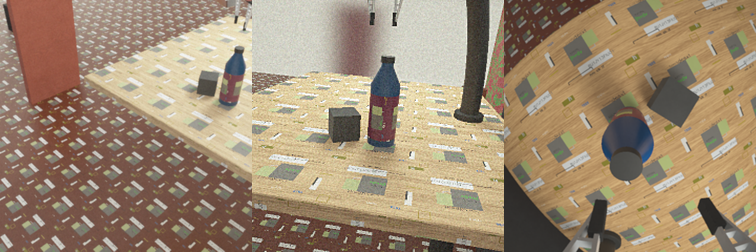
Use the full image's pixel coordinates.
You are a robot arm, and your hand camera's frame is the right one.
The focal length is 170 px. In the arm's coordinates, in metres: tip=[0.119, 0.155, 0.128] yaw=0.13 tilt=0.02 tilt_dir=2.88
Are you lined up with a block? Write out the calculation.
Block: pixel (673, 100)
Where the gripper would land: (644, 150)
Offset right in the picture ~ 0.052 m
Offset up in the picture ~ 0.047 m
Picture right, in the arm's axes = (cos(yaw), sin(yaw)) = (cos(0.13), sin(0.13)) = (0.992, 0.130)
Picture up, in the arm's axes = (-sin(yaw), cos(yaw)) = (-0.130, 0.992)
Move = offset right * picture right + offset up * picture up = 0.052 * (0.992, 0.130) + 0.047 * (-0.130, 0.992) = (0.045, 0.053) m
Goal = tip + move = (0.119, 0.155) + (0.045, 0.053) = (0.164, 0.208) m
Distance to move = sqrt(0.045**2 + 0.053**2) = 0.070 m
Lined up (within 0.02 m)? 0.070 >= 0.02, so no
